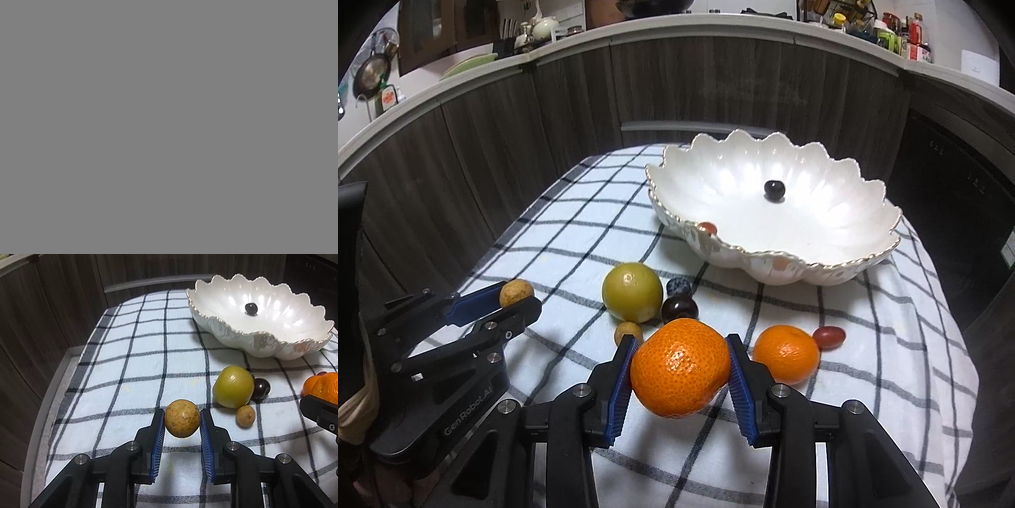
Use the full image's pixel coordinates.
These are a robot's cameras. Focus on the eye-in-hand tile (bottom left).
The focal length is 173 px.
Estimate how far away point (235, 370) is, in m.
0.177
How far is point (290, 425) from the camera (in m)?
0.166
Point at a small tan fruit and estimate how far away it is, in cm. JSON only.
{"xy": [182, 422], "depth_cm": 10.2}
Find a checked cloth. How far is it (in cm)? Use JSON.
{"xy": [134, 358], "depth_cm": 26.1}
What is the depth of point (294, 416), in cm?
17.4
